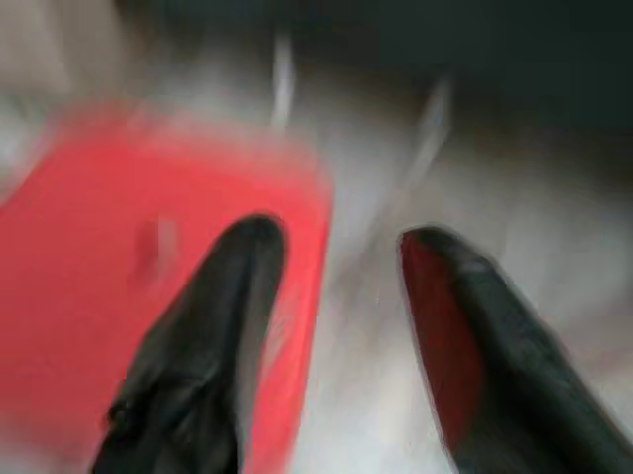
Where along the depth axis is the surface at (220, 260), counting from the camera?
7.1cm.
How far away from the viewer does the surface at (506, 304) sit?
6.1cm.
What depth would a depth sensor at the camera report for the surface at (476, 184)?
90.5cm.
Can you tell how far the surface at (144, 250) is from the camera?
29.0cm.
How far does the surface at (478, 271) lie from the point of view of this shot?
6.7cm.
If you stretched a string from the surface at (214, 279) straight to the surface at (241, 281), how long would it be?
0.5cm.
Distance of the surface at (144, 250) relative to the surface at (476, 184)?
79.6cm.
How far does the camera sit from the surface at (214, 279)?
6.7cm.
